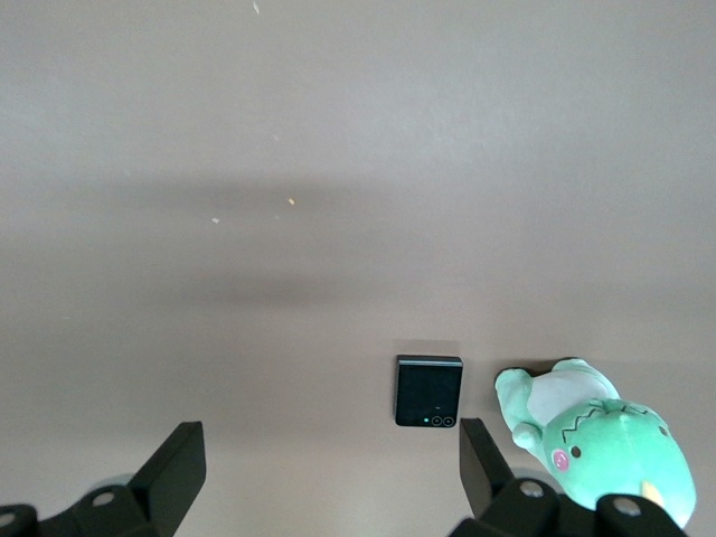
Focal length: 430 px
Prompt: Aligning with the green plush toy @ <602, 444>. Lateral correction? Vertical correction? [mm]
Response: 195 mm to the right / 90 mm down

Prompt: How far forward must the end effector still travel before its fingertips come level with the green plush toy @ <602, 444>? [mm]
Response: about 149 mm

